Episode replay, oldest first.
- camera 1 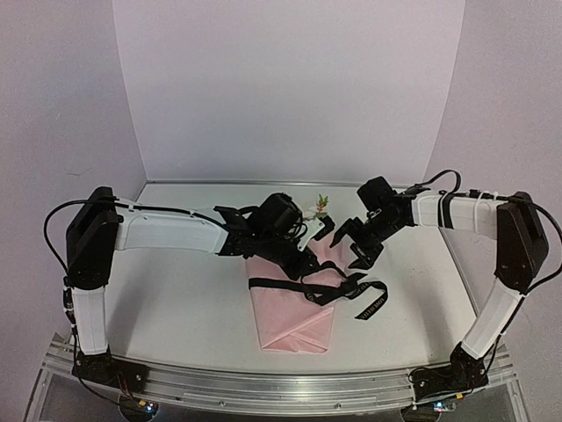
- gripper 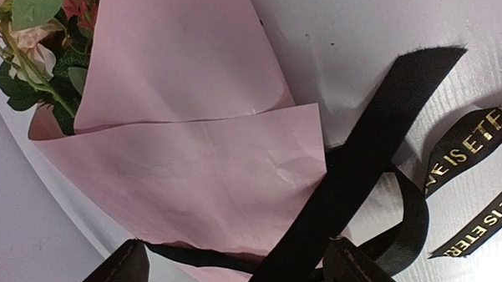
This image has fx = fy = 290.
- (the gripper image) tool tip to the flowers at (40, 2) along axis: 10.0 centimeters
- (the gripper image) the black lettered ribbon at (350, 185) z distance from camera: 13.0 centimeters
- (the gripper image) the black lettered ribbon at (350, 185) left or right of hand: Right
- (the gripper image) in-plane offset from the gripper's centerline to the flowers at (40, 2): Left: 12.6 centimeters; up: 8.5 centimeters
